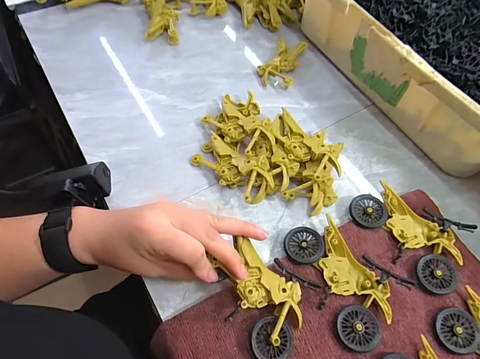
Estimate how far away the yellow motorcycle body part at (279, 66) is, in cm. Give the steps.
Opposite edges: (283, 39), (263, 86)
Actual span ~ 7.3 cm
Span in pixels = sqrt((283 - 263)**2 + (86 - 39)**2) = 51 px
Focal length ~ 320 px
Depth = focal length * actual span / span in pixels = 320 * 7.3 / 51 = 45.8 cm
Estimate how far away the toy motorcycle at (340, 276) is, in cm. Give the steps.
Opposite edges: (285, 236), (391, 322)
Actual span ~ 12.9 cm
Span in pixels = sqrt((391 - 285)**2 + (322 - 236)**2) = 136 px
Depth = focal length * actual span / span in pixels = 320 * 12.9 / 136 = 30.4 cm
